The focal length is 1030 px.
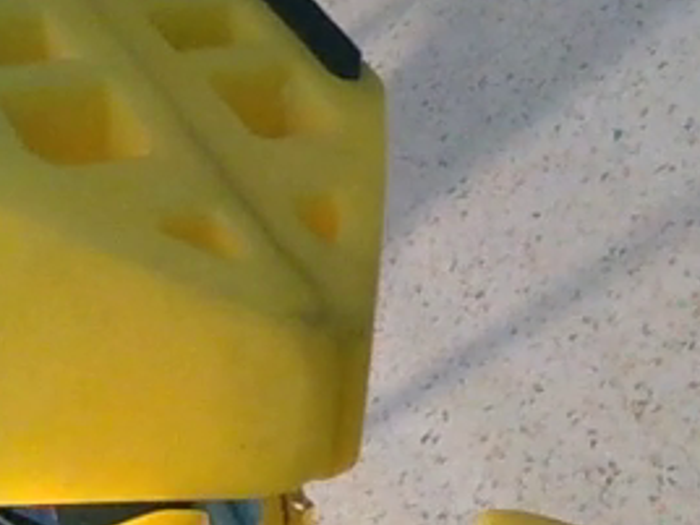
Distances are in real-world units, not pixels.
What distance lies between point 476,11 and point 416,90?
0.142 ft

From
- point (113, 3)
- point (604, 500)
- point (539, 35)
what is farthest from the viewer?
point (539, 35)

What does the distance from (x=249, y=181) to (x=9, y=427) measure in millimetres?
27

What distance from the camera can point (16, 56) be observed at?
0.090 meters

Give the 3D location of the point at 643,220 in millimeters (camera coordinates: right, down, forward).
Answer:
(96, -14, 335)

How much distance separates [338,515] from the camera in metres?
0.381

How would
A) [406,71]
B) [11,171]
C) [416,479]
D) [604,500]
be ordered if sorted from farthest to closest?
[406,71] > [416,479] > [604,500] > [11,171]

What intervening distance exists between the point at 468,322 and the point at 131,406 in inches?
11.83

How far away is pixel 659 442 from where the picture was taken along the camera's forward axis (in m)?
0.301

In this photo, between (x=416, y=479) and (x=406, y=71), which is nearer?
(x=416, y=479)

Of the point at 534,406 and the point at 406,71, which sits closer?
the point at 534,406

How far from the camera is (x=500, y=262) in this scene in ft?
1.227

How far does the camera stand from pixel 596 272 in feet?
1.120

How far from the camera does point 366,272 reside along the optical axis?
83 mm

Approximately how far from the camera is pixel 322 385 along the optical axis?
0.078m

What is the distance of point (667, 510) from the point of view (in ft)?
0.954

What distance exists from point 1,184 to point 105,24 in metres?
0.025

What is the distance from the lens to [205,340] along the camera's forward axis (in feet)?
0.250

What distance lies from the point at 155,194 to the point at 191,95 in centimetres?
1.5

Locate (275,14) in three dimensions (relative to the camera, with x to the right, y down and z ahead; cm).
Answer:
(-0.8, -2.6, 10.5)

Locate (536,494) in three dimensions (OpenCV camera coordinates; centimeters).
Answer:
(5.7, 7.1, 32.3)

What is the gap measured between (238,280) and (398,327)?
1.063 ft

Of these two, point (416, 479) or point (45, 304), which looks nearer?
point (45, 304)
